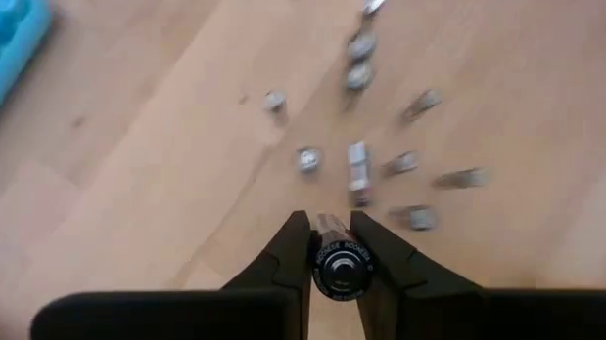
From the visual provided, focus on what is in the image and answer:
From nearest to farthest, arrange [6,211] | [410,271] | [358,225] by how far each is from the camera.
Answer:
[410,271]
[358,225]
[6,211]

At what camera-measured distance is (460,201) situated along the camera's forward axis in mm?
212

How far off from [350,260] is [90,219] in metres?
0.202

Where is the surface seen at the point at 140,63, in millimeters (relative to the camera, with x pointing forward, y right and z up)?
(220, -113, 75)

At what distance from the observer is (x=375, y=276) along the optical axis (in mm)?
73

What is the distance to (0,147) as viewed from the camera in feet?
0.695

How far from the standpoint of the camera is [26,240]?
20.5 cm

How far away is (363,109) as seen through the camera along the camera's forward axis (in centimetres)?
21.9

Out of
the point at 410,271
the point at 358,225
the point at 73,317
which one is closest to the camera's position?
the point at 73,317

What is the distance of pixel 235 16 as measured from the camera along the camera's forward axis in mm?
225

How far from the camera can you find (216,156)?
21.4cm

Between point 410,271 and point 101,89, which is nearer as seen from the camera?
point 410,271

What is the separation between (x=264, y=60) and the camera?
222 millimetres

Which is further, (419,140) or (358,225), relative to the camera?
(419,140)

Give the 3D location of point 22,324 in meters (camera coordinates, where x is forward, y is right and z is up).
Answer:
(0.199, -0.179, -0.099)

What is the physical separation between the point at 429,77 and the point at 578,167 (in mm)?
119

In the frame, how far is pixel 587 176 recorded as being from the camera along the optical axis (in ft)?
0.705

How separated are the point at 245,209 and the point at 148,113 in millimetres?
94

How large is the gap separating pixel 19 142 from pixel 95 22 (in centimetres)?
9.7

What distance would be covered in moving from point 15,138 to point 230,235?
0.161 meters

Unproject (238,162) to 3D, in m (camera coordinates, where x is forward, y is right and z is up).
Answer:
(0.214, -0.043, 0.005)

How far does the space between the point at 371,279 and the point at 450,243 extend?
159 millimetres

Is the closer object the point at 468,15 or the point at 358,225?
the point at 358,225
